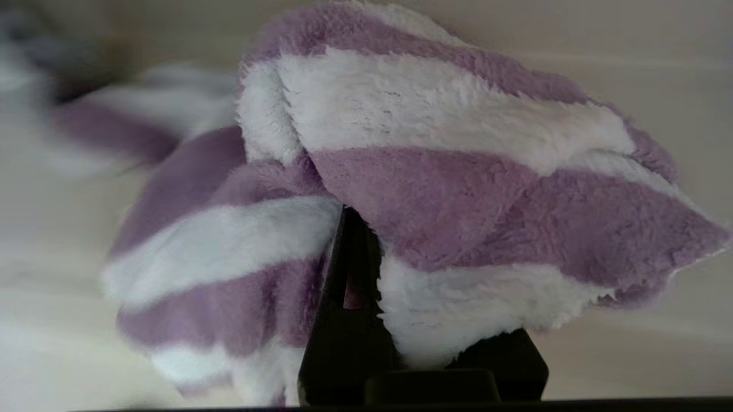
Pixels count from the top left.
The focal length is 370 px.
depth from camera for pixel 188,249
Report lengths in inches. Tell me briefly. Somewhere near 4.8 inches.
